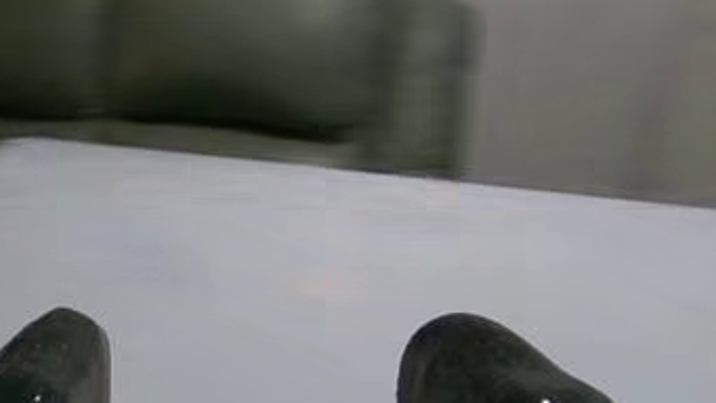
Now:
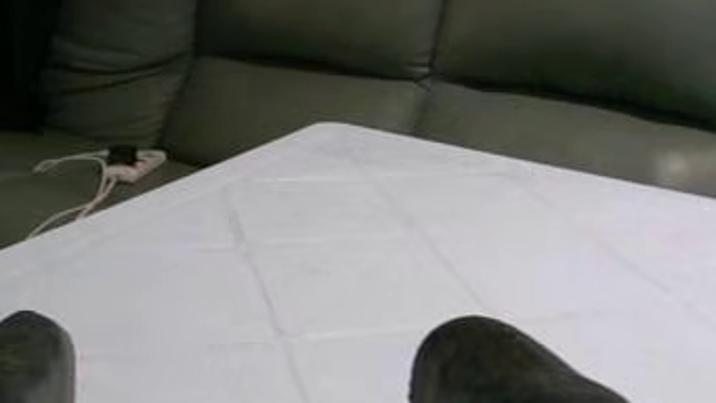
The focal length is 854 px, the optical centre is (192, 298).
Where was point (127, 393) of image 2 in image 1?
out of view
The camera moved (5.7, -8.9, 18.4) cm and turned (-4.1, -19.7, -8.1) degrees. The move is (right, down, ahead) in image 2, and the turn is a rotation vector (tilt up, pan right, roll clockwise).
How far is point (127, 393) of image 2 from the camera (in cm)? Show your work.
Match in image 1: out of view, so can't triangulate
Depth by eye ≈ 34.2 cm
